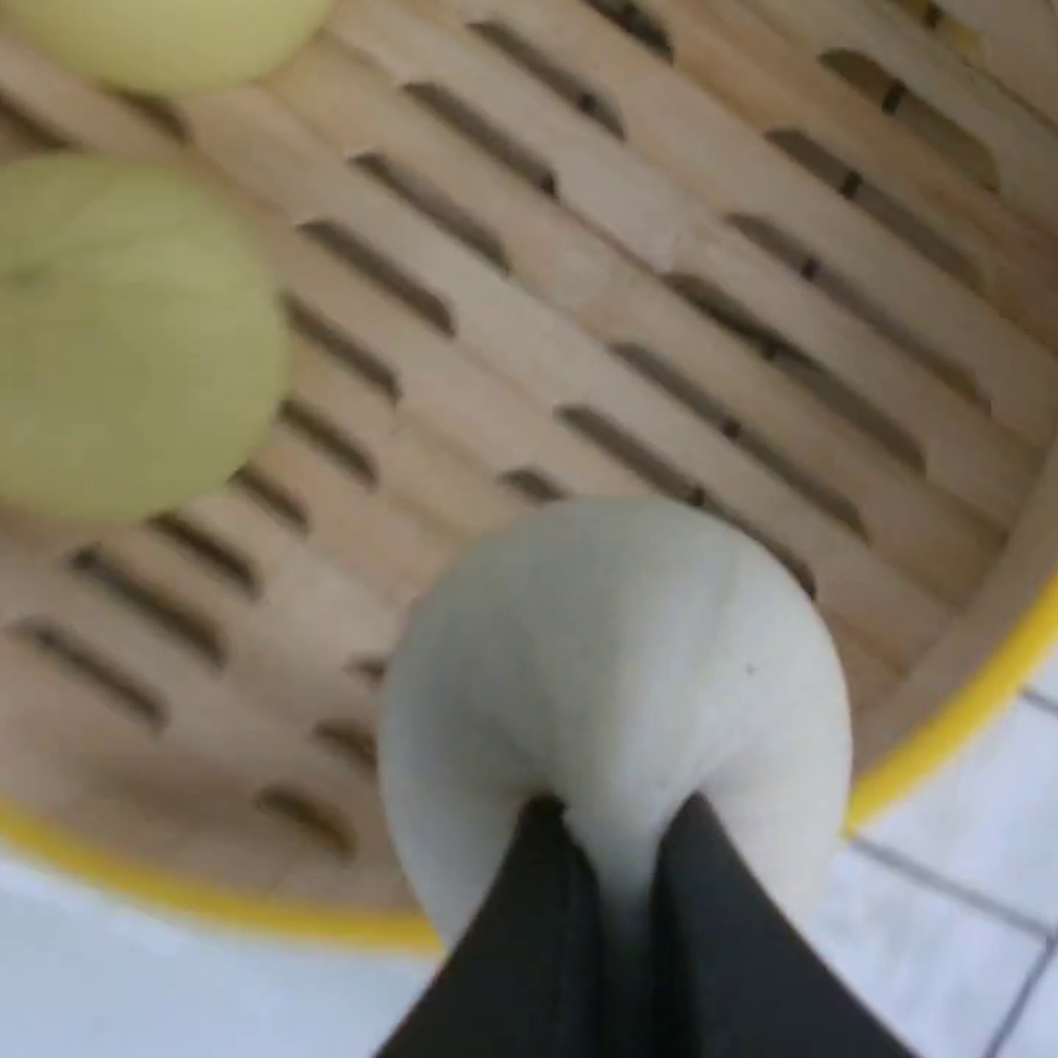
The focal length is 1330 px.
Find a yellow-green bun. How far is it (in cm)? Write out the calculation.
Pixel: (81, 328)
Edges: (58, 516), (114, 162)
Span in pixels = √((114 - 58)² + (516 - 162)²) = 358 px
Physical span ≈ 5.4 cm
Distance = focal length × physical span / span in pixels = 1330 × 5.4 / 358 = 20.1 cm
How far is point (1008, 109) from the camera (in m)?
0.211
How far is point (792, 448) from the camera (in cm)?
21.8
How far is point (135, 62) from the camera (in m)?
0.206
